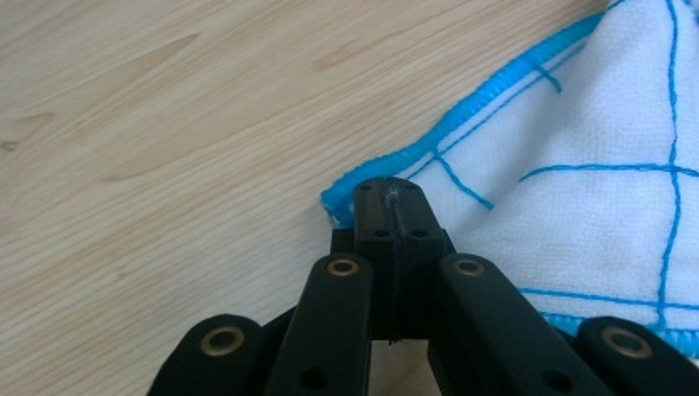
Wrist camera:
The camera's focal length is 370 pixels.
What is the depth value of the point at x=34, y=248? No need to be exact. 13 centimetres
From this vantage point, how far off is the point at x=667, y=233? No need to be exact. 10 centimetres
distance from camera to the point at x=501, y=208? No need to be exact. 9 centimetres
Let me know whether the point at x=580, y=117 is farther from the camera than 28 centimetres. no
